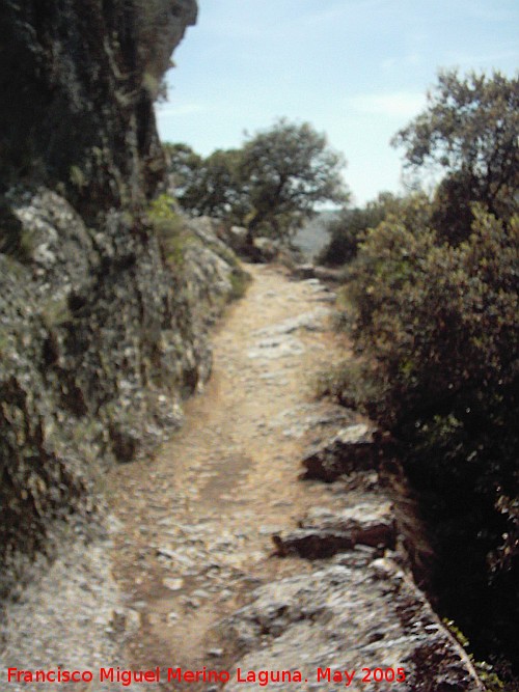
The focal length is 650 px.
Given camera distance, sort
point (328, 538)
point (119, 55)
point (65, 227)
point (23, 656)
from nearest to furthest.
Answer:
point (23, 656) → point (328, 538) → point (65, 227) → point (119, 55)

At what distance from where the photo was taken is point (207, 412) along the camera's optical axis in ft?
33.7

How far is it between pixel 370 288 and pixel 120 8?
577cm

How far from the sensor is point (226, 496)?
7.79 metres

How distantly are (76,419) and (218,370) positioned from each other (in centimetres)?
525

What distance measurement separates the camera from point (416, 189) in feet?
37.7

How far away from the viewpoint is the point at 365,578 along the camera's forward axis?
18.0ft

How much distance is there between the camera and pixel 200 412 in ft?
33.4

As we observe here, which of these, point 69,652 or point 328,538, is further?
point 328,538

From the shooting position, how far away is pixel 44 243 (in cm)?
730

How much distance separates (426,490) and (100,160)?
6.07 m

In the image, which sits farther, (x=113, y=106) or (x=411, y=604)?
(x=113, y=106)

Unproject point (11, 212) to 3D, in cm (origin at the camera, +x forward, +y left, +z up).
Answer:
(706, 270, 146)

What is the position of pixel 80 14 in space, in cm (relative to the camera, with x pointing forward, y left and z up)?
(841, 232, 431)

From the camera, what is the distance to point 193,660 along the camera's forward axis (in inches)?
199

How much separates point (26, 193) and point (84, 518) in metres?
3.70

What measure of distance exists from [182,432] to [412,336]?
349cm

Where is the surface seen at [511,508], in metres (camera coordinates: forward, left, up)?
(6.21, -2.41, -1.56)

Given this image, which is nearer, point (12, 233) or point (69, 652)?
point (69, 652)

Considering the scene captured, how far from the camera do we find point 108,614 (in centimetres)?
543

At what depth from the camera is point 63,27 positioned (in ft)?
26.8

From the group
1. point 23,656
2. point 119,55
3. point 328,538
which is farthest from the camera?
point 119,55

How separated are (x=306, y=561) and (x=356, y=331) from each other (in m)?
6.83
